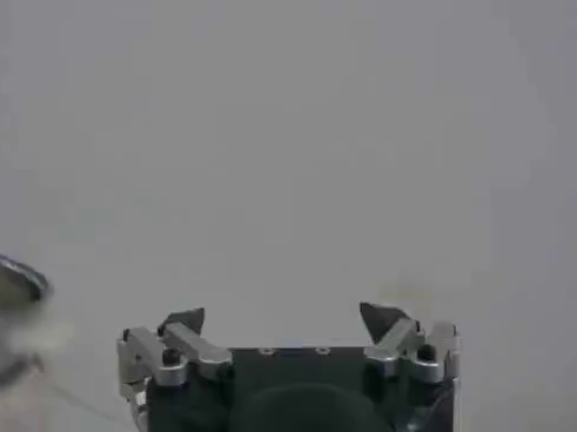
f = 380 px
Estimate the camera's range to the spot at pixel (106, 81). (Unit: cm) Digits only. 64.5
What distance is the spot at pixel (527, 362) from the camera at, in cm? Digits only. 56.0
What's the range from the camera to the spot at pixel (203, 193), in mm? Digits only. 613
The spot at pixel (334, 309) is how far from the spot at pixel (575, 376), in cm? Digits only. 34.8
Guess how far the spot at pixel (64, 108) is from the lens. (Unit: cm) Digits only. 64.7
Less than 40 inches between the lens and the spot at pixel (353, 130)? yes
